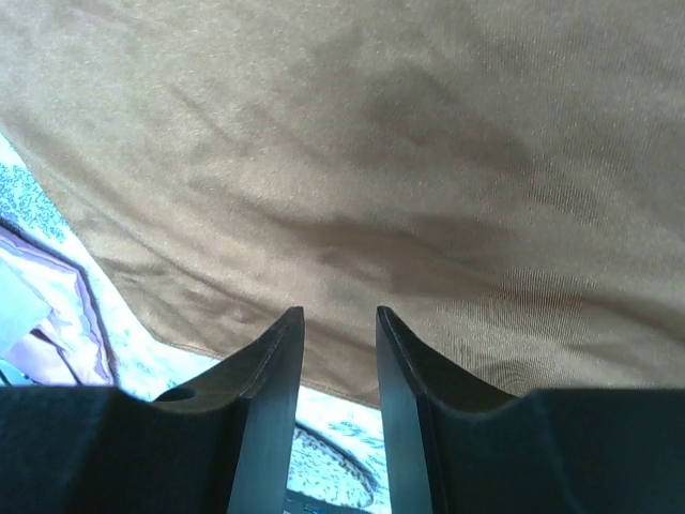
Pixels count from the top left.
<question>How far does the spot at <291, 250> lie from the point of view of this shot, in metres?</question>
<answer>0.169</answer>
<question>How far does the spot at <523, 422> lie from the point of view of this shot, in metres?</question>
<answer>0.036</answer>
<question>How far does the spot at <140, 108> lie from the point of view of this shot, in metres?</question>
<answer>0.153</answer>
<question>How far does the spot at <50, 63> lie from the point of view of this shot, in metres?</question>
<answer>0.157</answer>
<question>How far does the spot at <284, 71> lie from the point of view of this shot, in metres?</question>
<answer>0.119</answer>
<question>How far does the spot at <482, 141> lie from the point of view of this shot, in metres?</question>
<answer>0.108</answer>
